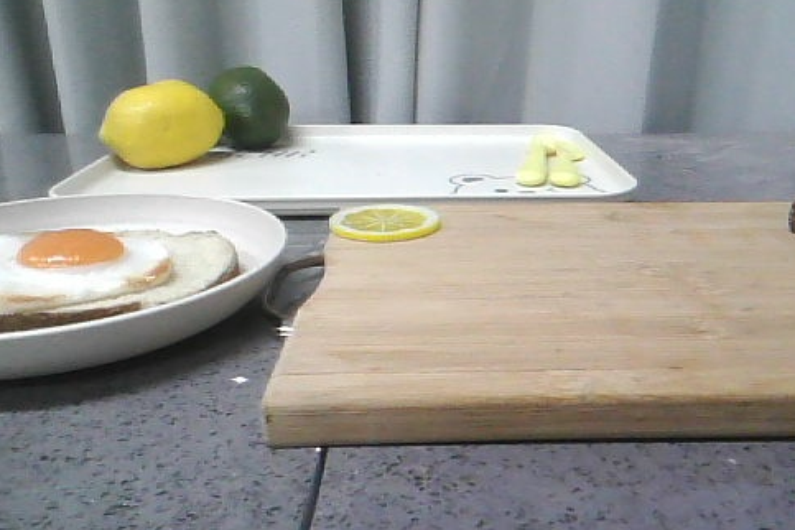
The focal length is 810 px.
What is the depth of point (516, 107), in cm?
84.7
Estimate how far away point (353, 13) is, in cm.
80.2
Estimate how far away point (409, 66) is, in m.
0.77
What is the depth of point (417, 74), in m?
0.77
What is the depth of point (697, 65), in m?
0.86
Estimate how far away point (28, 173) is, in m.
0.80
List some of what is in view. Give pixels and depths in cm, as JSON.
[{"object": "grey curtain", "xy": [38, 43], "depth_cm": 85.2}, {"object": "green lime", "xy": [254, 102], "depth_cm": 65.6}]
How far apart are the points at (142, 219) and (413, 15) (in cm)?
41.2
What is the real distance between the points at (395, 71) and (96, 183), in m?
0.31
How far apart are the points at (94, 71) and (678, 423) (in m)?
0.74
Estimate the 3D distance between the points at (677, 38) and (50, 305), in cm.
68.9
